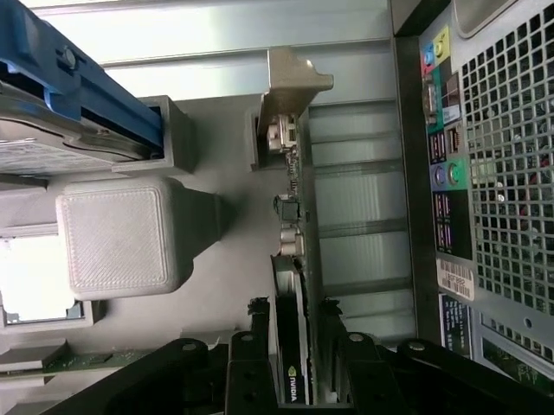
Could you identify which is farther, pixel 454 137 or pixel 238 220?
pixel 238 220

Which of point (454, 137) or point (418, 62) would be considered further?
point (418, 62)

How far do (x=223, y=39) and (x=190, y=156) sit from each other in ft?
0.269

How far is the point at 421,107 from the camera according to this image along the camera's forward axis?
20.8 centimetres

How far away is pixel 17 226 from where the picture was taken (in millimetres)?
206

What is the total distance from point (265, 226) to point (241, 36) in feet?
0.410

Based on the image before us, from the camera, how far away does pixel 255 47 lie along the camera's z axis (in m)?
0.222

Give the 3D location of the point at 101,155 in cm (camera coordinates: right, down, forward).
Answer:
(-7.8, -2.5, 15.2)

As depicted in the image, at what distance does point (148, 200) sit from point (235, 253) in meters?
0.146

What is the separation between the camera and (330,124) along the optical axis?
0.735 ft

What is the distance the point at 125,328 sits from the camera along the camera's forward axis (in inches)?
8.67

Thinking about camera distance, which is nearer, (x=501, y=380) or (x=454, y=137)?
(x=501, y=380)

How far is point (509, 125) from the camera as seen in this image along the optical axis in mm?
140

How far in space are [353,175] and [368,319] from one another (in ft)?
0.316

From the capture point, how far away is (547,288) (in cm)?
12.9

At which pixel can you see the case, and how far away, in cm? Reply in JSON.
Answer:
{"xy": [511, 173], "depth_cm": 14.1}

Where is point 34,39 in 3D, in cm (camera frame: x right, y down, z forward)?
(-5.6, -4.0, 7.7)

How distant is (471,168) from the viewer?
0.169 metres
